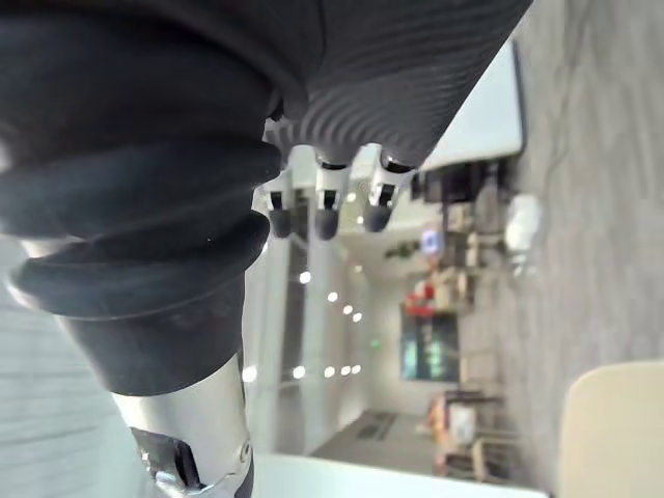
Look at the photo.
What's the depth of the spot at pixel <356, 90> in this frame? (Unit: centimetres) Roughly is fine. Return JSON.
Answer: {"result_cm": 8}
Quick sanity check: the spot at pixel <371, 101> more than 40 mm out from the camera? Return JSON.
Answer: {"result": true}
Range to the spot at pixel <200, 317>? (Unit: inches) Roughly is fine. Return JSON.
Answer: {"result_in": 3}
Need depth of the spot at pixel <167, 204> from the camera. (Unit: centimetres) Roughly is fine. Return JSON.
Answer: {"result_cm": 5}
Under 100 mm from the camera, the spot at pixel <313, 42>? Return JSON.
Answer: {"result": true}
